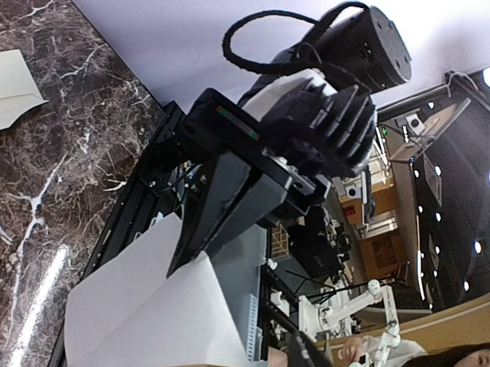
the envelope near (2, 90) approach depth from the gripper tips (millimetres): 279
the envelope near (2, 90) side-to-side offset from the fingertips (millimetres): left: 325
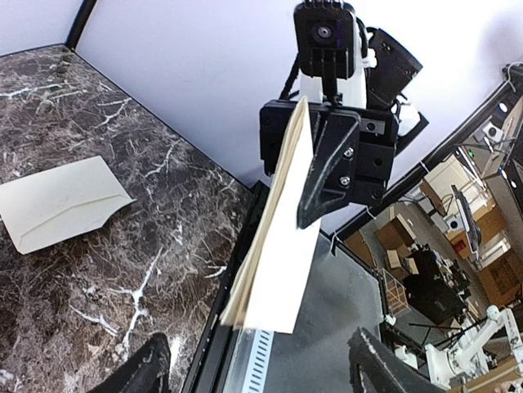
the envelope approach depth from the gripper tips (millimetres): 253
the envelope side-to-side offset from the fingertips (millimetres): left: 297
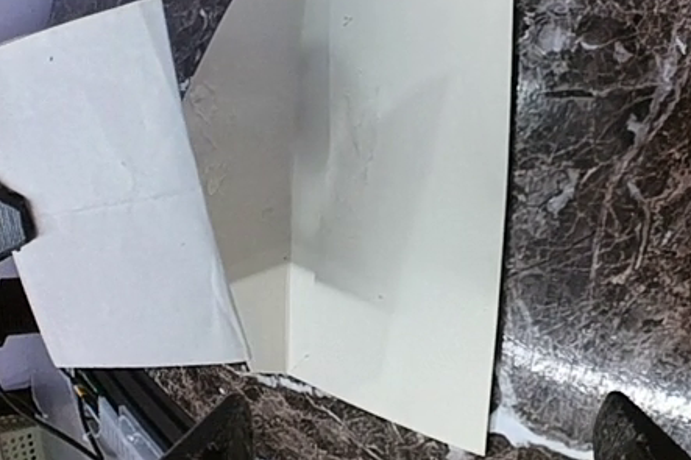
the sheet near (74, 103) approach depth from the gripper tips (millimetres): 79
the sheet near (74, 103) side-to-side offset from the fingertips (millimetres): left: 115
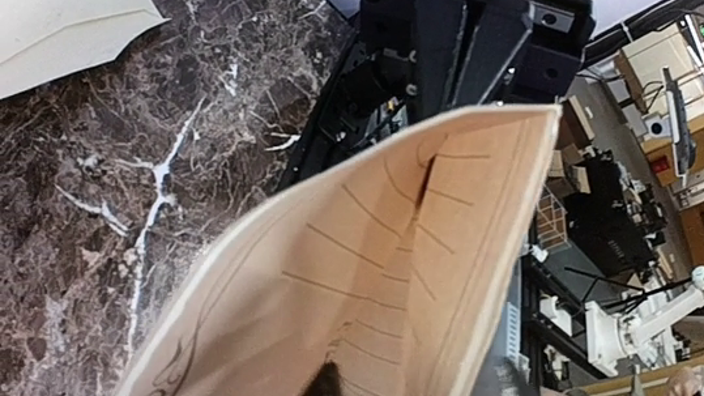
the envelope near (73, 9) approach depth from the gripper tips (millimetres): 290
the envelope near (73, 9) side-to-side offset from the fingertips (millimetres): left: 321
